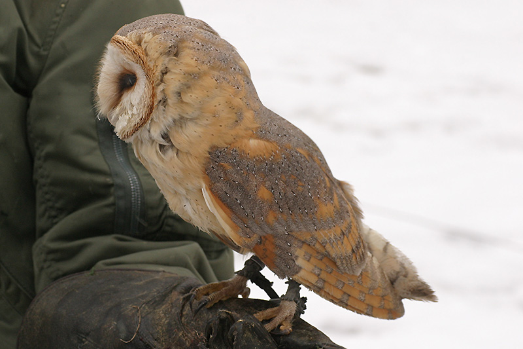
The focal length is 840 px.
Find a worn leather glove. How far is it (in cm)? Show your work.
Location: (148, 316)
Endpoints: (31, 308), (339, 348)
Size in pixels = sqrt((339 - 31)^2 + (348 - 308)^2) = 311 px
Actual size: about 22.5 cm
Depth = focal length * actual size / size in pixels = 840 * 22.5 / 311 = 60.8 cm
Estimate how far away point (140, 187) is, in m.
0.691
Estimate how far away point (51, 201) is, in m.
0.695
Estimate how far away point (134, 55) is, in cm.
51.5
